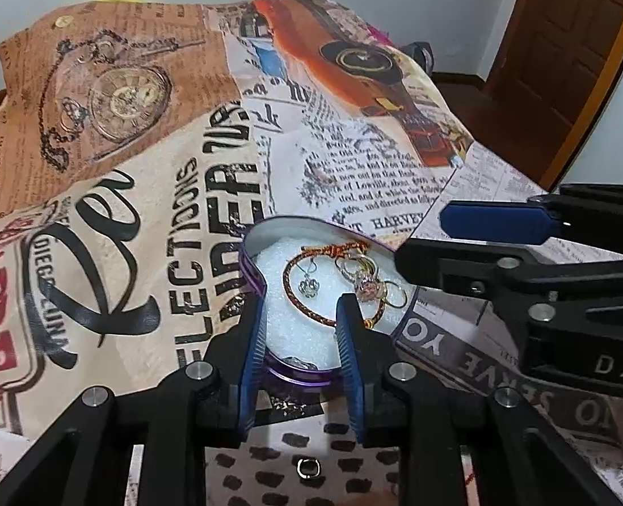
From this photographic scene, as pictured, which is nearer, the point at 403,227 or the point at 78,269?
the point at 78,269

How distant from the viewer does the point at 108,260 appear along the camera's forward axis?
214 mm

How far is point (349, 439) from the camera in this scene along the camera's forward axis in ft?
0.49

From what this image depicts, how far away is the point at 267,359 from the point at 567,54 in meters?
2.04

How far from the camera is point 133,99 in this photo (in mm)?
416

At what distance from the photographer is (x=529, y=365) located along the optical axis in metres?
0.07

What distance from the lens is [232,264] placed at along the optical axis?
0.22m

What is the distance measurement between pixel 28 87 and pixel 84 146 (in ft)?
0.54

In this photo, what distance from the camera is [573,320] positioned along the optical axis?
6.5cm

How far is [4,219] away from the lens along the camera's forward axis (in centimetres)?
29.2

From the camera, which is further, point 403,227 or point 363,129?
point 363,129

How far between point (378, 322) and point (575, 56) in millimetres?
1970

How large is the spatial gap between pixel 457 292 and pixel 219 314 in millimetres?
133

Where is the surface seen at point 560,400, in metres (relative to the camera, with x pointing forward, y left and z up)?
(0.152, -0.145, -0.091)

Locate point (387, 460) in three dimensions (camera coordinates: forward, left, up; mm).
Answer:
(139, -35, -98)

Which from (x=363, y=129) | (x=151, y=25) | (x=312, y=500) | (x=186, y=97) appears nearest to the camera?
(x=312, y=500)

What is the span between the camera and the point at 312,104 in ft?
1.29

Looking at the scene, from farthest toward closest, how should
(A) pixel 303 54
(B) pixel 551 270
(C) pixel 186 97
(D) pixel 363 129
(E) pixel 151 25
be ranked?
(A) pixel 303 54 > (E) pixel 151 25 > (C) pixel 186 97 > (D) pixel 363 129 > (B) pixel 551 270

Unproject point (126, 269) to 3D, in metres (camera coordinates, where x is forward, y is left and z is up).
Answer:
(0.215, 0.126, -0.014)

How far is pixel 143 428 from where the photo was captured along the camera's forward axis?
0.07m

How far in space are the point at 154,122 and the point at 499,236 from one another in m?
0.43

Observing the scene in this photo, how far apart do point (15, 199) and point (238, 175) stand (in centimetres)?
35.9
